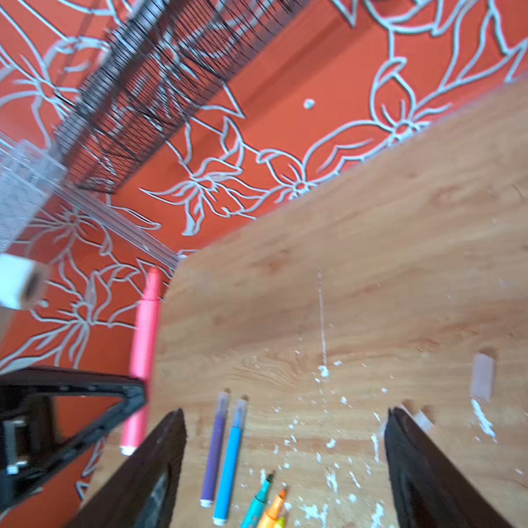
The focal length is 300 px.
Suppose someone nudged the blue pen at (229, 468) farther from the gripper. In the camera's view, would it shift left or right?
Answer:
left
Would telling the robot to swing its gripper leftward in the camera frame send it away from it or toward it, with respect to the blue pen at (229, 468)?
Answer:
toward it
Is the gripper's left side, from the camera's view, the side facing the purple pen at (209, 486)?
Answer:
yes
